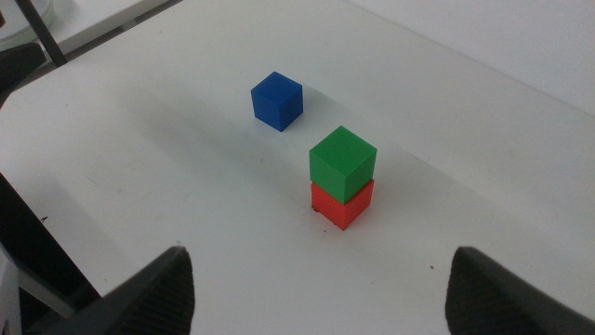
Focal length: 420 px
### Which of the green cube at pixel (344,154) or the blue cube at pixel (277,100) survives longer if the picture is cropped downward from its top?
The green cube.

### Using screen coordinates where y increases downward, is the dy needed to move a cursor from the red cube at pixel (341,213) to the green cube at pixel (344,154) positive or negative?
Negative.

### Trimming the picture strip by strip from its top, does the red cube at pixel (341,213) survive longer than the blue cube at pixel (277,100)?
Yes.

